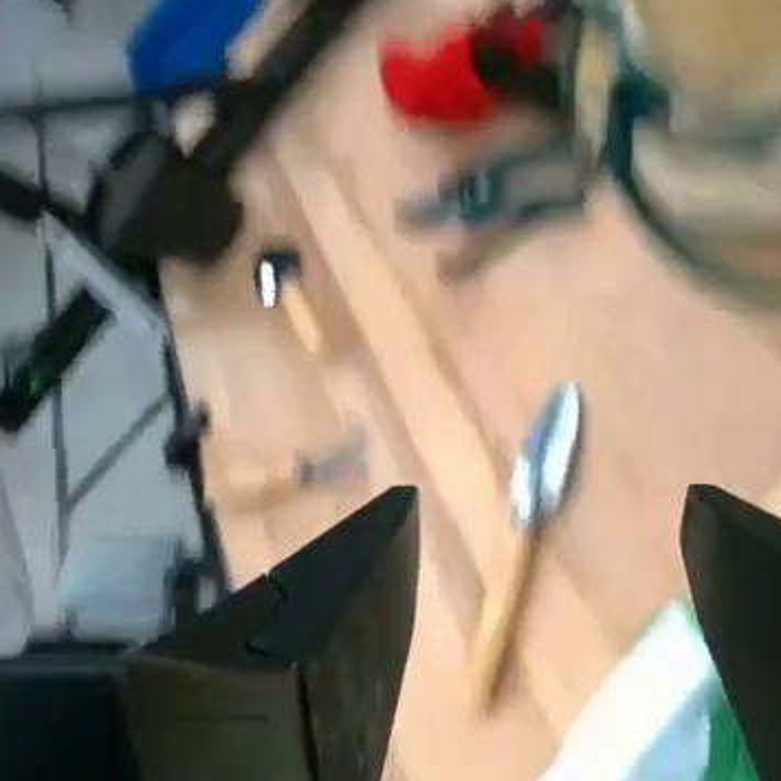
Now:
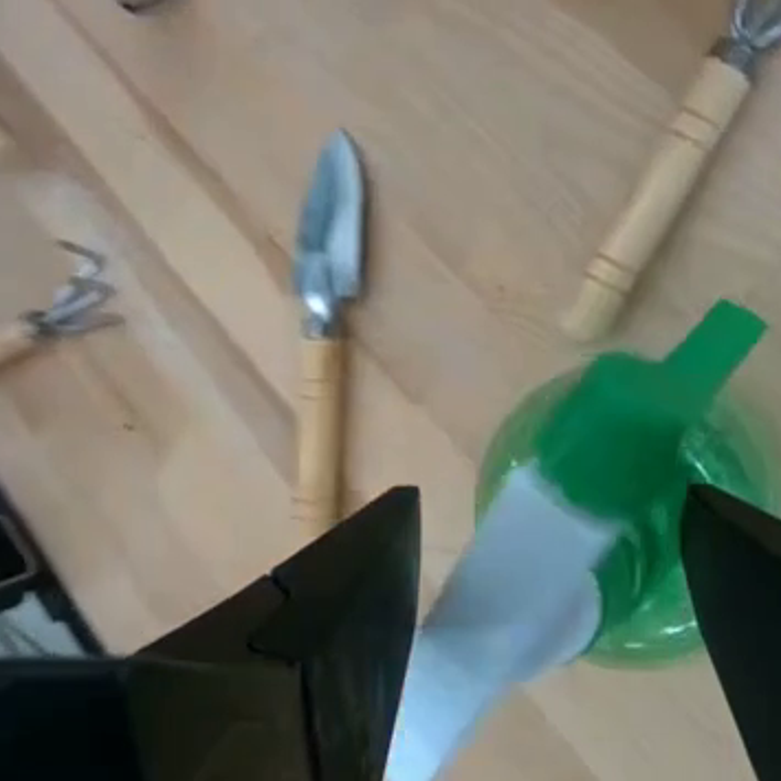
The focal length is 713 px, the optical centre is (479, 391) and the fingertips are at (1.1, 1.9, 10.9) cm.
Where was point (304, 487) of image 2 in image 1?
[479, 648]
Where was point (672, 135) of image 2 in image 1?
out of view
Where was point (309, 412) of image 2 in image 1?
[497, 589]
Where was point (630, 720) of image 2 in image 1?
out of view
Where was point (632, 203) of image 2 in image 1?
[779, 485]
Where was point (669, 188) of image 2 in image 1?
out of view
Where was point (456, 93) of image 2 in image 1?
[663, 375]
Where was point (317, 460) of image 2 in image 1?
[494, 630]
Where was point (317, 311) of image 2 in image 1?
[521, 507]
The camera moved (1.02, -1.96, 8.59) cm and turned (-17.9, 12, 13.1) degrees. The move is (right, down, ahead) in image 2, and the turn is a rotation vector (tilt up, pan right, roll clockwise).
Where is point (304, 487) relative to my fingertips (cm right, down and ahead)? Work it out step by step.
Same point in image 1: (479, 648)
Lens distortion: small
Without the rotation = (479, 648) rotated by (17.9, -12, -13.1) degrees = (364, 428)
Parallax in x = 364 - 304 = 60 px
Pixels from centre = 364 - 479 = -115 px
Depth = (focal length * move right - pixels from centre * move ahead) / parallax = (713 * 1.02 - (-115) * 8.59) / 60 = (727.26 - (-987.85)) / 60 = 1715.11 / 60 = 28.6 cm
Right of the camera = (x - centre x) * depth / focal length = (304 - 479) * 28.6 / 713 = -7.0 cm
Down from the camera = (y - centre y) * depth / focal length = (487 - 391) * 28.6 / 713 = 3.9 cm
From the fingertips = (right, down, depth) - fingertips = (-7.0, 3.9, 28.6) - (1.1, 1.9, 10.9) = (-8.1, 2.0, 17.7) cm
Would the fingertips close on that exact spot? no
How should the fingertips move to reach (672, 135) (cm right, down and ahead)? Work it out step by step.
Same point in image 1: out of view, so can't triangulate
Estimated depth: about 21.5 cm
Right of the camera = (x - centre x) * depth / focal length = (672 - 479) * 21.5 / 713 = 5.8 cm
Down from the camera = (y - centre y) * depth / focal length = (135 - 391) * 21.5 / 713 = -7.7 cm
From the fingertips = (right, down, depth) - fingertips = (5.8, -7.7, 21.5) - (1.1, 1.9, 10.9) = (4.7, -9.6, 10.6) cm
Would the fingertips close on that exact spot? no
